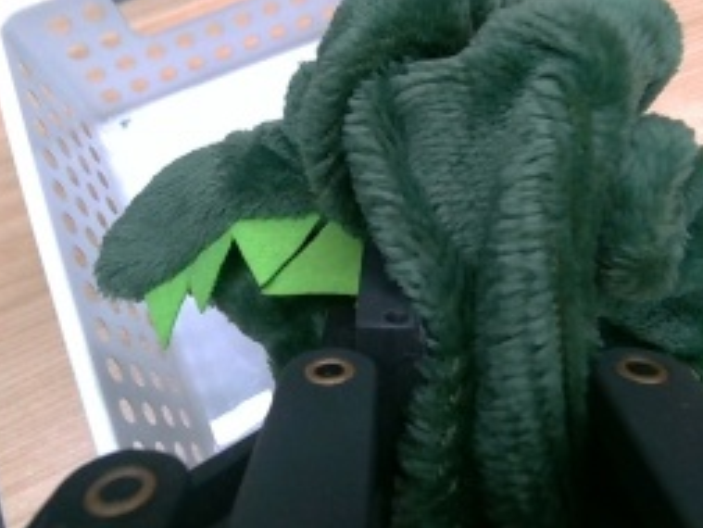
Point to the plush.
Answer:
(495, 170)

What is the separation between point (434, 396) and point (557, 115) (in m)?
0.036

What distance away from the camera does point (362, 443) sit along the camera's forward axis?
0.200 ft

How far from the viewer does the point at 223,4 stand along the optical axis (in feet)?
0.895

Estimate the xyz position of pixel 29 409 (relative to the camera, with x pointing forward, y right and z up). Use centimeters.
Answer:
(25.9, -13.3, -6.0)

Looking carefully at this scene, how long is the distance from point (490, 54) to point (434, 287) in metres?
0.031

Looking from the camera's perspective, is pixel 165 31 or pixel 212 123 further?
pixel 212 123

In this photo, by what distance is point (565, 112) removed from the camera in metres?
0.070

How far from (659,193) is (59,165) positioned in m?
0.215

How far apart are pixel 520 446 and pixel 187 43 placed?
25.9cm

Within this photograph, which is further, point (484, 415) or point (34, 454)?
point (34, 454)

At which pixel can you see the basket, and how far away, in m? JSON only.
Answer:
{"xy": [51, 87], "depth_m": 0.258}

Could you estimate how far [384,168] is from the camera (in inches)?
2.90

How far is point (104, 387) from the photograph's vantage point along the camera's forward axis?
0.610ft

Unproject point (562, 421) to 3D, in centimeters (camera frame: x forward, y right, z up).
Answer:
(6.8, 2.4, -1.8)

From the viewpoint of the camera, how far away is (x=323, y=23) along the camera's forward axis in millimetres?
296

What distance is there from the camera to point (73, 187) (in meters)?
0.234

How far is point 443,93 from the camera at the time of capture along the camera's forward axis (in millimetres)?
75

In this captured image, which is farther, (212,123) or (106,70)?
(212,123)
